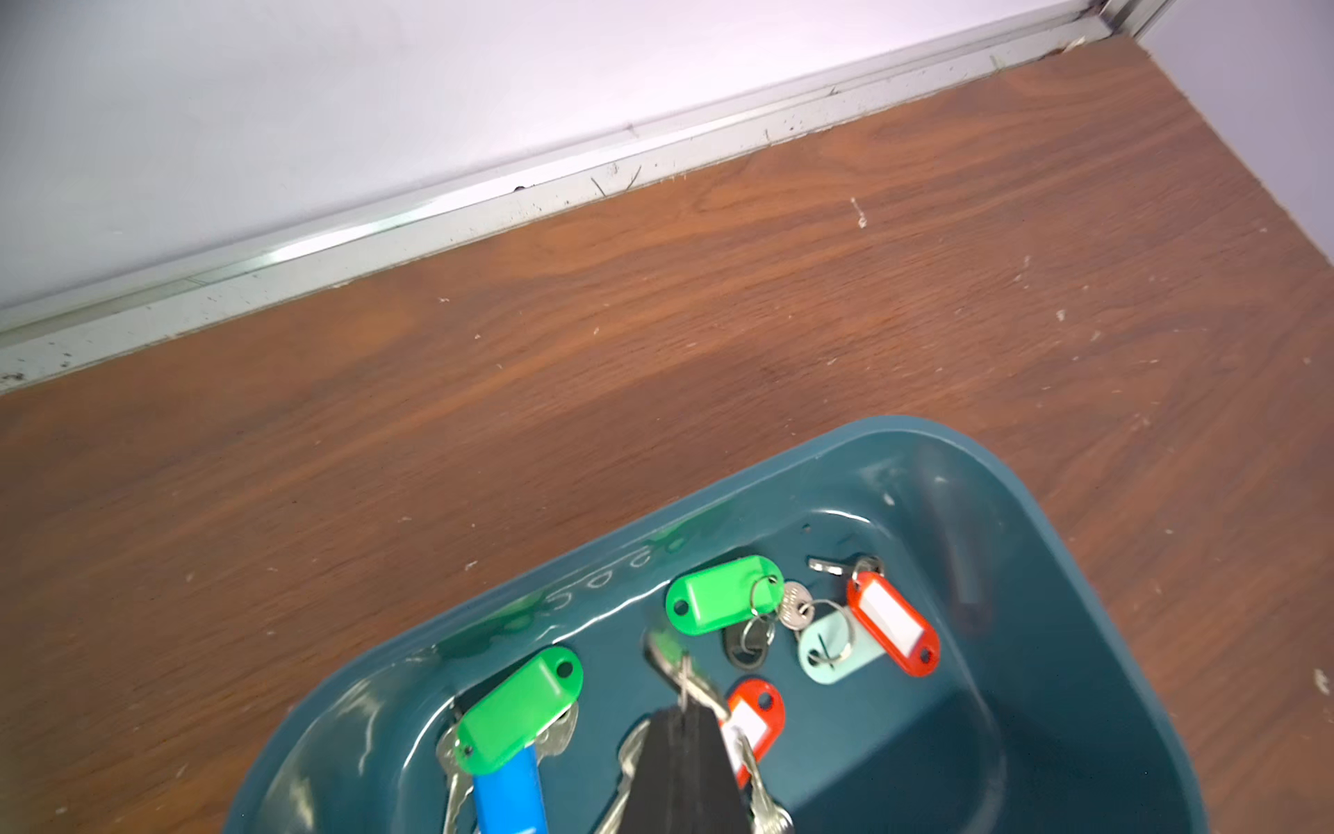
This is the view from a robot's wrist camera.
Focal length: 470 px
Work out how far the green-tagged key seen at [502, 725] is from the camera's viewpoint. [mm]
about 163 mm
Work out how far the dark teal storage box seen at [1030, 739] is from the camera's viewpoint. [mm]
about 179 mm
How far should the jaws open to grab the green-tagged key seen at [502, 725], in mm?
about 21 mm
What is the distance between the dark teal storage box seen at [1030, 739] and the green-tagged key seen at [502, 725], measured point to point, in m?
about 0.198 m
